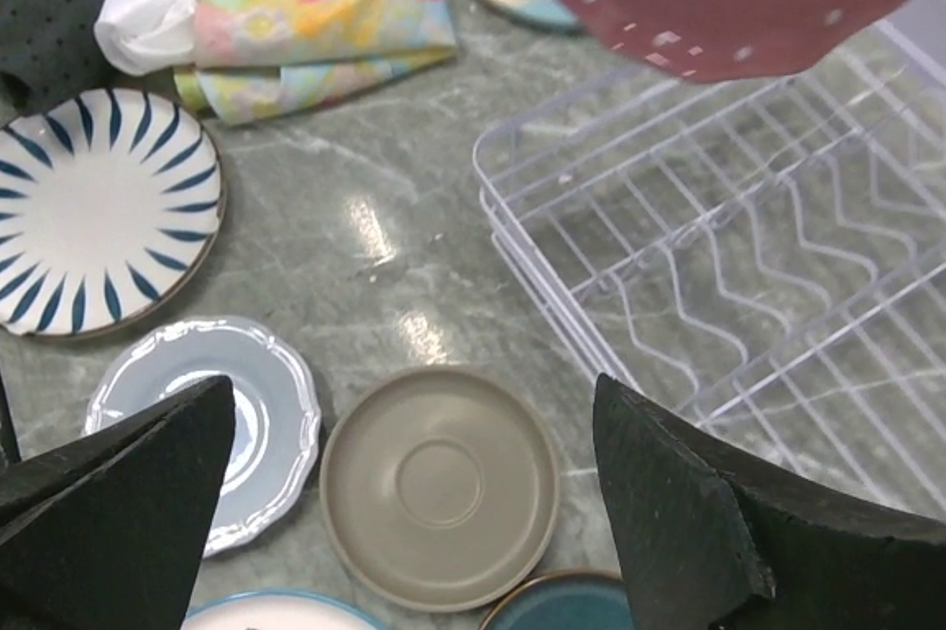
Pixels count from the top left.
Prompt: By how much should the gripper move forward to bring its tips level with the pink dotted plate at column 703, row 0 (centimetres)? Digits only.
Response: 23.5

Prompt: How far forward, along the gripper's axis, is the striped plate at column 86, row 210 from the tips of the jaws (centimetres)? Digits only.
Response: 27.3

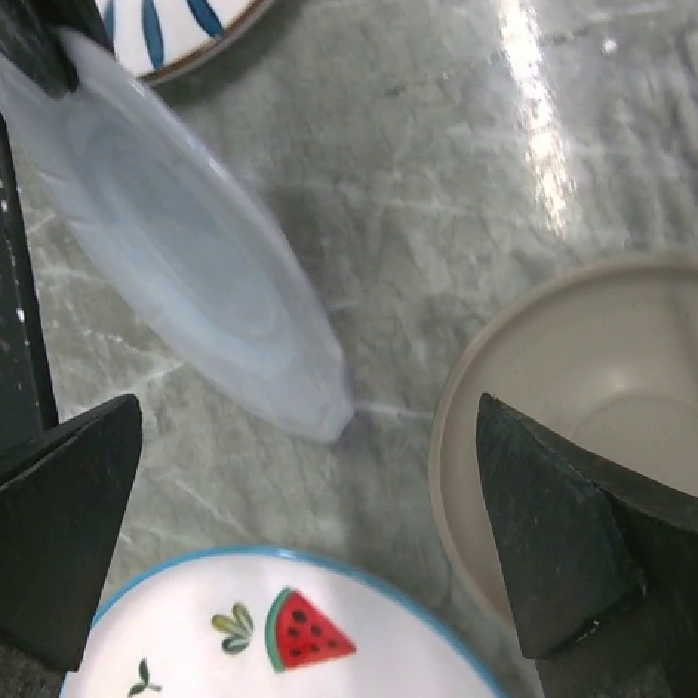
Prompt: By how much should the gripper move forward to bring its tips level with the taupe plate at column 651, row 357 (centimetres)? Digits only.
Response: 3.9

